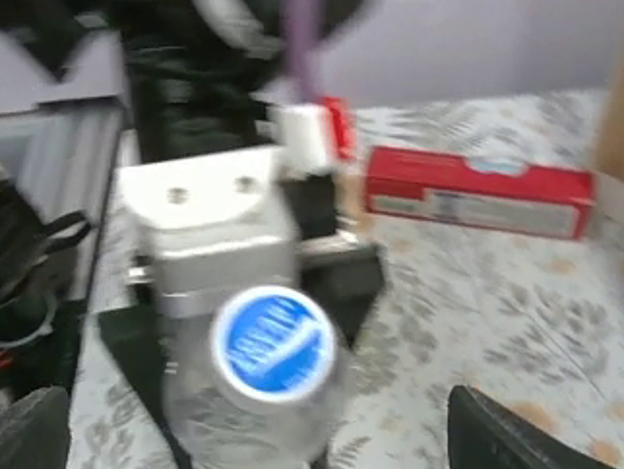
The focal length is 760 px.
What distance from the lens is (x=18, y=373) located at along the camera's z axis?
587 millimetres

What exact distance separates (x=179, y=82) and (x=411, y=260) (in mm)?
392

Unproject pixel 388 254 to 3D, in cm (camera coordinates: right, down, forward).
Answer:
(6.5, 1.8, 65.8)

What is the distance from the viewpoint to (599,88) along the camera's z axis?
0.864 metres

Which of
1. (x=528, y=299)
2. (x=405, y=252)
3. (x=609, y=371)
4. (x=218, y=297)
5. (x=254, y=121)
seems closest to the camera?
(x=218, y=297)

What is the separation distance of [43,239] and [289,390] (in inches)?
16.58

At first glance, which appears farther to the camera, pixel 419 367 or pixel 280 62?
pixel 419 367

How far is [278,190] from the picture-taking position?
22.4 cm

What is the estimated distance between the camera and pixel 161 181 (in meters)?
0.223

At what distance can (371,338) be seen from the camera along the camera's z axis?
599mm

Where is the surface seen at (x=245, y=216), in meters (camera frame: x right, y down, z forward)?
(-0.019, -0.005, 0.215)

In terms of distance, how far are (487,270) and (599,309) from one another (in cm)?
9.2

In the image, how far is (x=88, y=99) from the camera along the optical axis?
841mm

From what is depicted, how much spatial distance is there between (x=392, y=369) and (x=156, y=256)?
15.52 inches

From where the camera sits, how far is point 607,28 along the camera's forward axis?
0.816 metres

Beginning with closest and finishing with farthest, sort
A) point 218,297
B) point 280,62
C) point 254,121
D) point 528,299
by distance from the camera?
point 218,297, point 280,62, point 254,121, point 528,299

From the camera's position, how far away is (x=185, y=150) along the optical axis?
11.61 inches

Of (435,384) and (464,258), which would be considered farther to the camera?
(464,258)

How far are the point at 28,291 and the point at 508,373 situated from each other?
36.9 centimetres

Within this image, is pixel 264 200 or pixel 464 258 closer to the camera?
pixel 264 200

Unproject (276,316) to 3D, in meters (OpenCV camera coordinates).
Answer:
(-0.009, 0.020, 0.184)

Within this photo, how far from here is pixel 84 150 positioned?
0.790 meters

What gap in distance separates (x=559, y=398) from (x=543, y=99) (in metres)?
0.352
